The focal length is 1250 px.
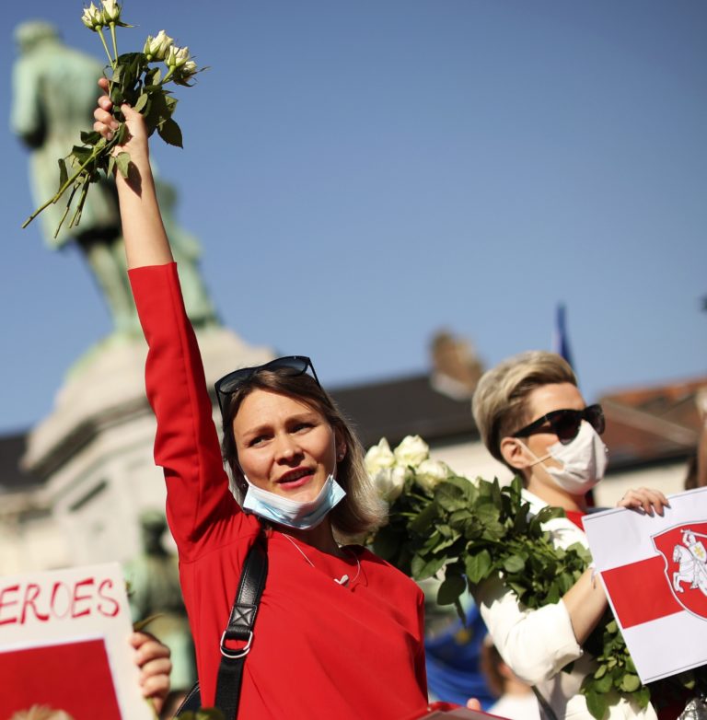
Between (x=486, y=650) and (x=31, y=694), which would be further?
(x=486, y=650)

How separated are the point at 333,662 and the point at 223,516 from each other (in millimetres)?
425

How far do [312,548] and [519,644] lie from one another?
795 millimetres

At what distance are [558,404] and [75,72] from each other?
9.70 metres

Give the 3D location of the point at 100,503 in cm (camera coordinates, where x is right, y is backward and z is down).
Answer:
(-250, -1235, 142)

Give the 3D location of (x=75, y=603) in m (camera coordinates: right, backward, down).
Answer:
(-0.57, -2.56, 0.50)

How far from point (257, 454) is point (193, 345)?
334mm

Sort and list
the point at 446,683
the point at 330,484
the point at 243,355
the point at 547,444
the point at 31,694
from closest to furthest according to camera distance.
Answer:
the point at 31,694, the point at 330,484, the point at 547,444, the point at 446,683, the point at 243,355

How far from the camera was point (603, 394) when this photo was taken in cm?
4388

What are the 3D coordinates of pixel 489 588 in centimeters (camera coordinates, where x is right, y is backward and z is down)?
(40, -372, 68)

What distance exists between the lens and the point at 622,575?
348 centimetres

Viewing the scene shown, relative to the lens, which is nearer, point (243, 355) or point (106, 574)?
point (106, 574)

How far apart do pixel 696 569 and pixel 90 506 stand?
9.61 metres

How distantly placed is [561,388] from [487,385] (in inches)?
9.8

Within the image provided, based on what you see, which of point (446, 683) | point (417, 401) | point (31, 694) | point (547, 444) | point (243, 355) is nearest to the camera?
point (31, 694)

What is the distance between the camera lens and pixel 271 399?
3.09 metres

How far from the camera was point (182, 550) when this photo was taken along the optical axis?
2.88m

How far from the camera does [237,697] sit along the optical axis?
267cm

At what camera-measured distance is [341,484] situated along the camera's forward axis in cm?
327

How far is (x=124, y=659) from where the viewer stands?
2.55 m

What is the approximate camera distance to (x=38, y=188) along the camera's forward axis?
13188 millimetres

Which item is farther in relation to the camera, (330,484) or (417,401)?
(417,401)

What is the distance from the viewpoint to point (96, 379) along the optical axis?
12.2 metres
